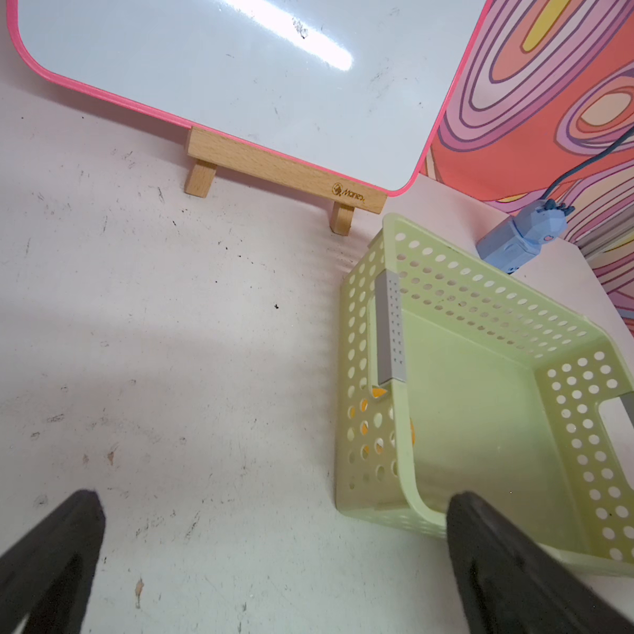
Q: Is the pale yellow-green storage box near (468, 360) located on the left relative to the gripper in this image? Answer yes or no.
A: No.
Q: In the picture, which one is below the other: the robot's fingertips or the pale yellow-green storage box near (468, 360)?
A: The robot's fingertips.
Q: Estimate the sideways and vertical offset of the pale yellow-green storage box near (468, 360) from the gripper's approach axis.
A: 0.201m right; 0.122m down.
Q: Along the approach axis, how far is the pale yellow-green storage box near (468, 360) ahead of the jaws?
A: 0.250m.
